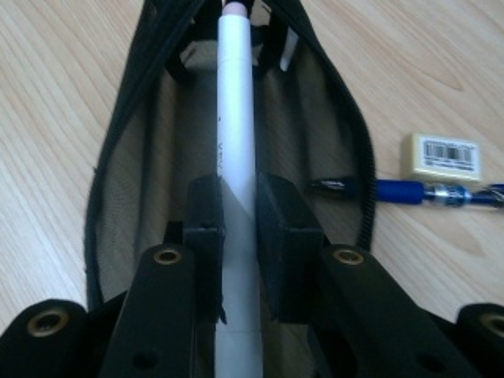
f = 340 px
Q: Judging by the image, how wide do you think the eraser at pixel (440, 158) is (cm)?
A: 2.2
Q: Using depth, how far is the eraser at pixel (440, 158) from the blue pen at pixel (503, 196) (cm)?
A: 3.6
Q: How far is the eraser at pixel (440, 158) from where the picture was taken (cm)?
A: 16.6
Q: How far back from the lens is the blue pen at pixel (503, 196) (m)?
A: 0.166
